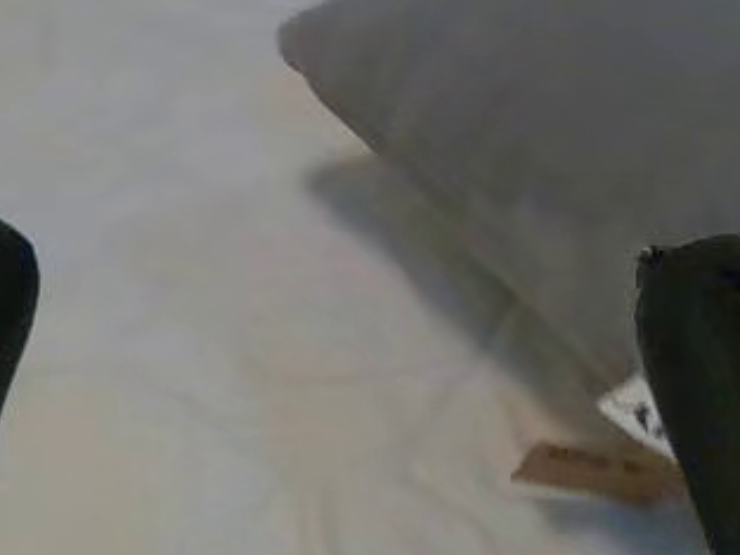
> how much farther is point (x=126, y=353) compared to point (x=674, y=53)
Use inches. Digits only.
4.2
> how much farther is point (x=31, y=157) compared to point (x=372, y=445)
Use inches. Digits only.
4.9
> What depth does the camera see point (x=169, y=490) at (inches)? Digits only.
12.5
